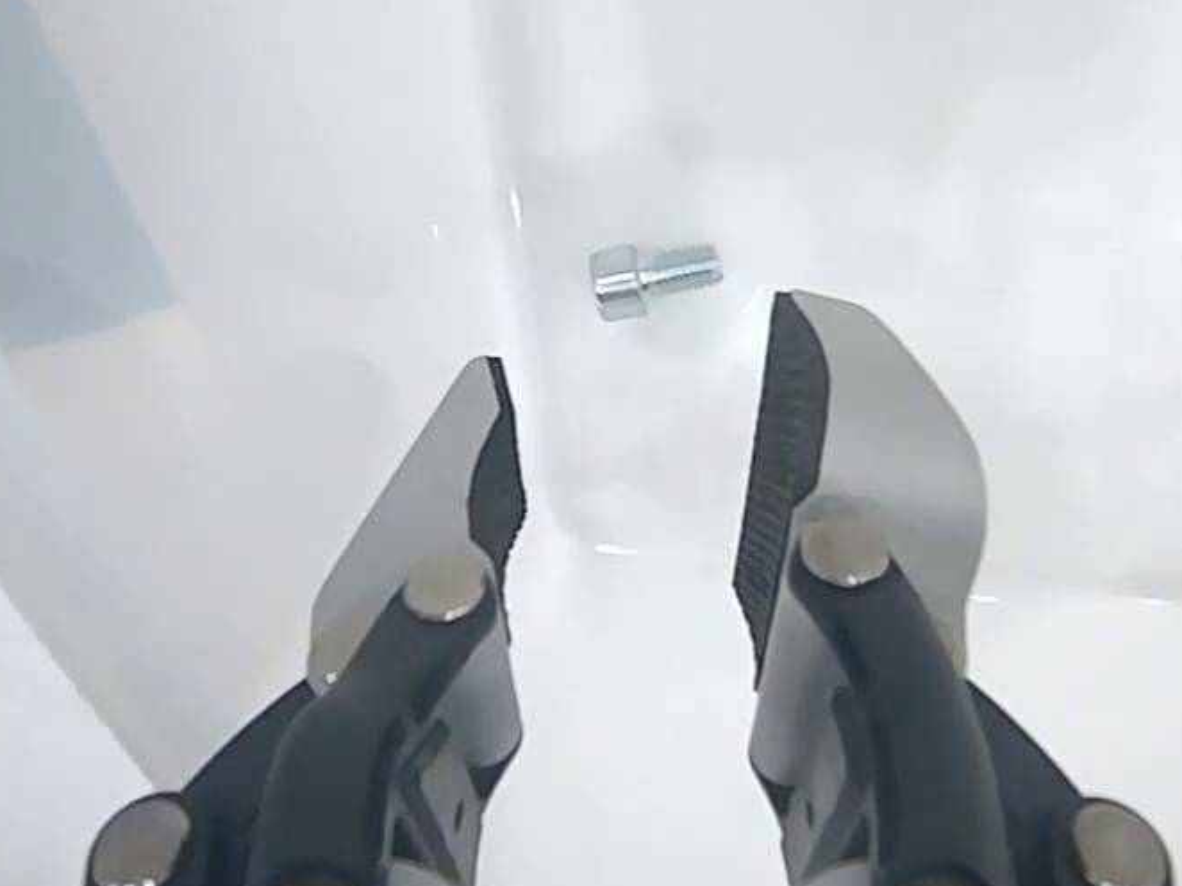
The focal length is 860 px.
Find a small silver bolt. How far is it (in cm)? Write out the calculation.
Location: (652, 274)
Edges: (592, 288), (720, 264)
Span in pixels = sqrt((720 - 592)^2 + (288 - 264)^2) = 130 px
Real span: about 2.4 cm
Depth = focal length * real span / span in pixels = 860 * 2.4 / 130 = 15.9 cm
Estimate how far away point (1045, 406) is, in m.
0.165
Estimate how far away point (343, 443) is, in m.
0.201
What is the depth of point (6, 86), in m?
0.155
